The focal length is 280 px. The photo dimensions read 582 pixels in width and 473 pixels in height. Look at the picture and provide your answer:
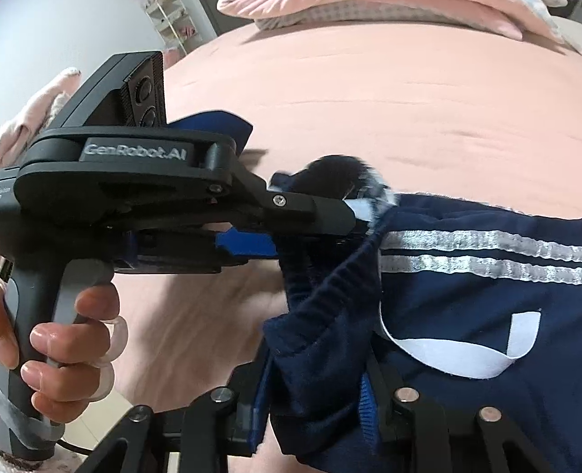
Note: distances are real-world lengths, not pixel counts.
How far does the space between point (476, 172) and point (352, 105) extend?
181 millimetres

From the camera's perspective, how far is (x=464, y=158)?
0.218m

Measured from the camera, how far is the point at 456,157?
221mm

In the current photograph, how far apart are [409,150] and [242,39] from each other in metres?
0.992

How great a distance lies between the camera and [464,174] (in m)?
0.208

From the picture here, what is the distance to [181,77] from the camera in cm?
79.6

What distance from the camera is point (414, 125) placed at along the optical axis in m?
0.264

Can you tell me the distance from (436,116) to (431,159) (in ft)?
0.269

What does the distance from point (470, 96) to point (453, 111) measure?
0.058 m

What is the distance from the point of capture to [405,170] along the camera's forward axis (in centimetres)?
23.0

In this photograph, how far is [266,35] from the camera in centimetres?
79.5

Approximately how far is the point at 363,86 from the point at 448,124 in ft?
0.482

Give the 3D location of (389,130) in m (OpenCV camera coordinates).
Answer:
(0.102, -0.116, 0.270)

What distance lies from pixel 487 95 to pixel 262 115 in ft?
1.028

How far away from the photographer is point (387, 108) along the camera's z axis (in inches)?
11.69

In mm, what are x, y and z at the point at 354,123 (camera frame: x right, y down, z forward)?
(69, -129, 294)

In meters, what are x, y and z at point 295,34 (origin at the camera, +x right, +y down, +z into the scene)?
(-0.003, -0.605, 0.676)

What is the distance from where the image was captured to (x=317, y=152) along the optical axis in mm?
282
